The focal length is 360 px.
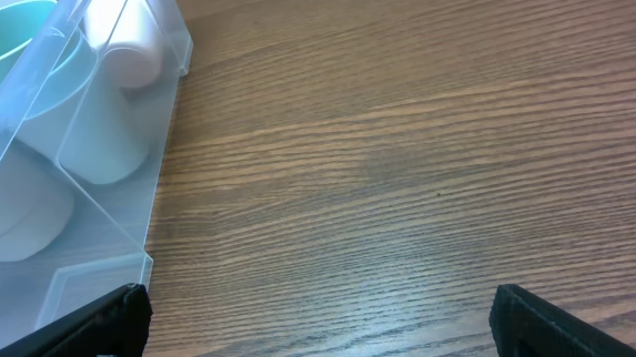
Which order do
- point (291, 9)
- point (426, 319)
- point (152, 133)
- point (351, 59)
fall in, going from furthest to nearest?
point (291, 9)
point (351, 59)
point (152, 133)
point (426, 319)

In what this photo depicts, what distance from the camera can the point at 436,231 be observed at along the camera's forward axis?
218mm

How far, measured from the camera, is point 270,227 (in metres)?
0.24

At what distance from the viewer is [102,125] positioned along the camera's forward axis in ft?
0.74

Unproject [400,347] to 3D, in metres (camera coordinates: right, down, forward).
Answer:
(0.042, 0.087, 0.186)

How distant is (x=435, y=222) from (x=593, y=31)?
0.22 meters

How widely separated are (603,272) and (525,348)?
0.475 feet

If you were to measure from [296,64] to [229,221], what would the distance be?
17.0cm

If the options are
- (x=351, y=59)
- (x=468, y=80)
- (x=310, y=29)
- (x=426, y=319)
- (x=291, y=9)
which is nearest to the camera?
(x=426, y=319)

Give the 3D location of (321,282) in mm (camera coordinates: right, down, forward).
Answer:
(2, 61, 214)

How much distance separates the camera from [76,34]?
0.19 meters

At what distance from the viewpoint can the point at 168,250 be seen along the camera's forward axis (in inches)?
9.85

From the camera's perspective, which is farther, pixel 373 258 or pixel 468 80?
pixel 468 80

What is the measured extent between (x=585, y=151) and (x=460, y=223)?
9.6 centimetres

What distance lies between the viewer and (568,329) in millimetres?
68

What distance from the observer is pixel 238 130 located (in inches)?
12.03

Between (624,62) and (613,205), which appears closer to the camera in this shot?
(613,205)

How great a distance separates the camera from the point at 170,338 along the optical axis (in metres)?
0.21

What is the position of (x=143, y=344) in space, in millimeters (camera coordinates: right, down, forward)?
(-46, 44, 94)

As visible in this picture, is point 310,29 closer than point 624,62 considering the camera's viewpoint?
No

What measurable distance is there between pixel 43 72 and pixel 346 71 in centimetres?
22.3

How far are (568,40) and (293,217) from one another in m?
0.26

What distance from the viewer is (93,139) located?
0.21m
